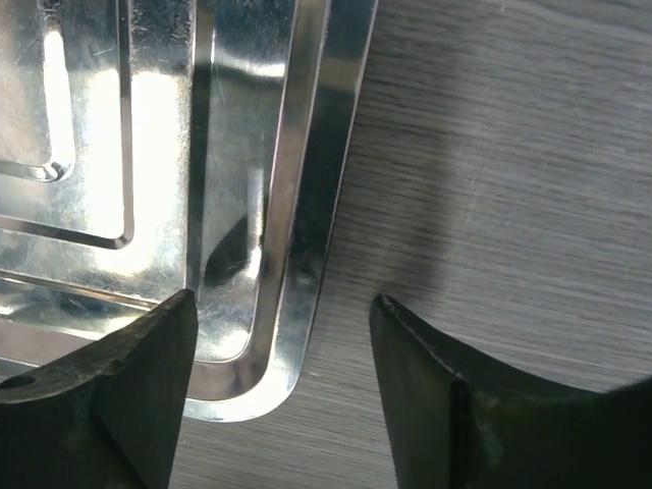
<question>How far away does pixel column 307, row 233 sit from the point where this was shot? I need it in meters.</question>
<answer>0.133 meters</answer>
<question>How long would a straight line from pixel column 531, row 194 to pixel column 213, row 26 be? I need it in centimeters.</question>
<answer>9.9 centimeters</answer>
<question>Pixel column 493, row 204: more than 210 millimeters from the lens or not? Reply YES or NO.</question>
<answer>NO</answer>
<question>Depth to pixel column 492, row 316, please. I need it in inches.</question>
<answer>5.9 inches</answer>
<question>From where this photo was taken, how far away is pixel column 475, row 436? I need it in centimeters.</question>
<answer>6.8 centimeters</answer>
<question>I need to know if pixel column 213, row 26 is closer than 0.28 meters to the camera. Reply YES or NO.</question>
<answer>YES</answer>
